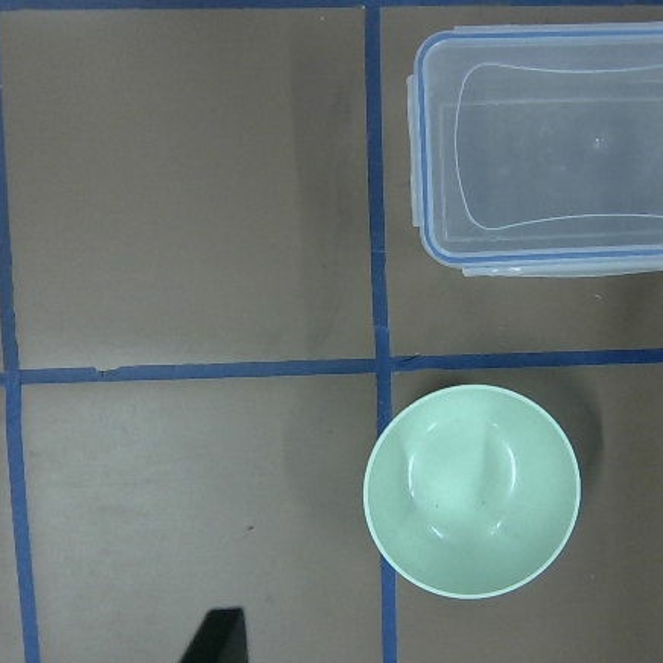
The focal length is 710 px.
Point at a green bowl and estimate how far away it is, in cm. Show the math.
Pixel: (470, 478)
Endpoints: (364, 491), (580, 491)
Size in pixels = 580 - 364 = 216 px
Actual size ≈ 13.2 cm
Depth = focal length * actual size / size in pixels = 710 * 13.2 / 216 = 43.4 cm
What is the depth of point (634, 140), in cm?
39.9
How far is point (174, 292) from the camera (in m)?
0.464
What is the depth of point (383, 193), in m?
0.467
